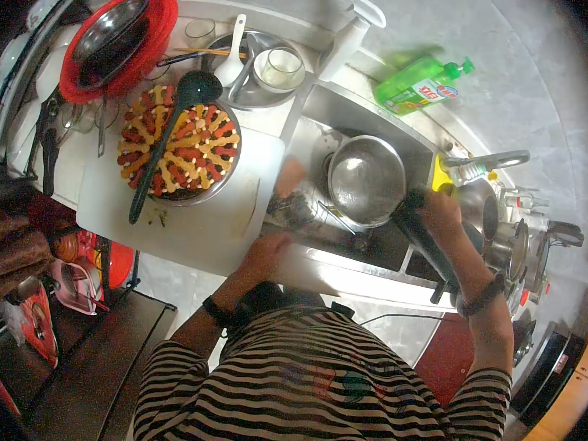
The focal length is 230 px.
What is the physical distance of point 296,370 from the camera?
0.693 feet

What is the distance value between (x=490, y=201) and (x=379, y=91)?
48.6 cm

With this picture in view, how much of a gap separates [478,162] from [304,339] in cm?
42.3

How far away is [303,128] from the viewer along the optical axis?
0.646 meters

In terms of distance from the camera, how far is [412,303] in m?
0.592

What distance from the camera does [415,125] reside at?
1.736 ft

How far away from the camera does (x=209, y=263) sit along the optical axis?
17.29 inches

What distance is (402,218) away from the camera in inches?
18.93

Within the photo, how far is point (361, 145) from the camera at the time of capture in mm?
650

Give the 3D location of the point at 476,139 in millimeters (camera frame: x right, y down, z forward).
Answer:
(586, -261, 511)

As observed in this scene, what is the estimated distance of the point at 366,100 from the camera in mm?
497

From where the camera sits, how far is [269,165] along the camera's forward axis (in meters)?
0.468

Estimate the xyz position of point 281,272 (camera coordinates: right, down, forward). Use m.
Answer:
(-0.025, 0.108, 0.463)

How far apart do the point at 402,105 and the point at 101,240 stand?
115.7 centimetres

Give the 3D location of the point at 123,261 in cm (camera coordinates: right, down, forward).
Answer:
(-89.6, 21.1, 92.3)
